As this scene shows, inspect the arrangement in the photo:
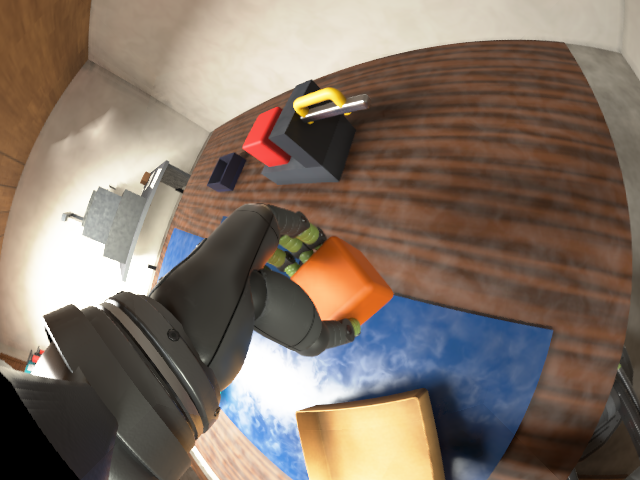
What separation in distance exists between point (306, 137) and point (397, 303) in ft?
1.18

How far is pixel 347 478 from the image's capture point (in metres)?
0.29

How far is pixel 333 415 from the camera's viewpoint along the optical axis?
1.181ft

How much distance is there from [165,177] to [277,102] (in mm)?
3286

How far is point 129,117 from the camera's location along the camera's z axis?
3.11m

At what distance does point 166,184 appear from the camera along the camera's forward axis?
3.79 m

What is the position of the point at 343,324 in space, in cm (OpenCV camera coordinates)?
(1.5, 5.4, 14.8)

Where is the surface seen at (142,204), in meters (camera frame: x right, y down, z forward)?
(-2.288, -0.458, 2.512)

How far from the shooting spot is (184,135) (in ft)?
13.34

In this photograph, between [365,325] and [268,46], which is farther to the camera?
[268,46]

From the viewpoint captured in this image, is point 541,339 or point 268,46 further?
point 268,46

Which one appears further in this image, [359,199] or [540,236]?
[359,199]

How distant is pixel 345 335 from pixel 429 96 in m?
0.58

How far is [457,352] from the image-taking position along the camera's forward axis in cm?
28.9

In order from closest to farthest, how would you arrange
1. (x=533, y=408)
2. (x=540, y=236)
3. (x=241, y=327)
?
(x=241, y=327) → (x=533, y=408) → (x=540, y=236)

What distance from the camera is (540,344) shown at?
0.702ft

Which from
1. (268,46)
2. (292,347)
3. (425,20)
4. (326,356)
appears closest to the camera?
(292,347)

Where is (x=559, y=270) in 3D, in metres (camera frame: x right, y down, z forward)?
(0.355, 0.045, 0.231)

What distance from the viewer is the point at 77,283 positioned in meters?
2.75

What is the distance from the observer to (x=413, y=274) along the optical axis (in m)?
0.38

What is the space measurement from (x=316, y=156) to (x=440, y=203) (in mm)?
266

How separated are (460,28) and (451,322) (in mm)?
2290

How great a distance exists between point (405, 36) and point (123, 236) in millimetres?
3801
